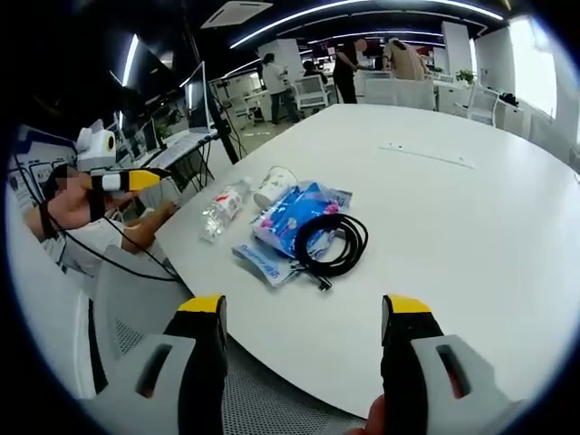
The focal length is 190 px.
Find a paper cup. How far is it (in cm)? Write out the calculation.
Position in the image: (281, 180)
Endpoints: (254, 200), (289, 171)
Apparent size = sqrt((289 - 254)**2 + (200 - 171)**2) = 45 px
Real size ~ 9.3 cm
Depth = focal length * real size / apparent size = 190 * 9.3 / 45 = 39.3 cm
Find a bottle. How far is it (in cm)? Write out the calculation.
Position in the image: (228, 203)
Endpoints: (213, 198), (234, 215)
Apparent size = sqrt((234 - 213)**2 + (215 - 198)**2) = 27 px
Real size ~ 5.7 cm
Depth = focal length * real size / apparent size = 190 * 5.7 / 27 = 40.1 cm
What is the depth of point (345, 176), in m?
0.439
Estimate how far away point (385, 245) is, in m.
0.275
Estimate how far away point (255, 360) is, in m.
0.192
